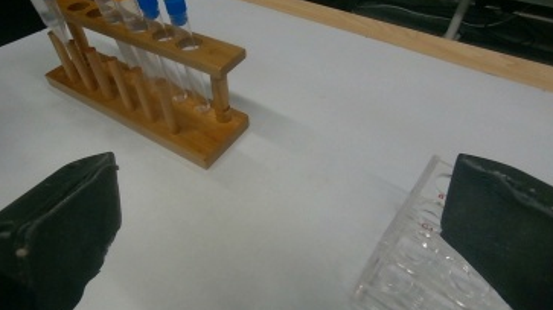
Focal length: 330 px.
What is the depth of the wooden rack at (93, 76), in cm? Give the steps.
Real size ≈ 21.2 cm
Edge pixels: (57, 55), (248, 115)
Size in pixels = √((248 - 57)² + (115 - 55)²) = 200 px
Distance from the camera = focal length · real size / size in pixels = 330 · 21.2 / 200 = 35.0 cm
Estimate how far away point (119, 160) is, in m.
0.304
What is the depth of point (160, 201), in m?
0.270
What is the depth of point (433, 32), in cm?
161.3
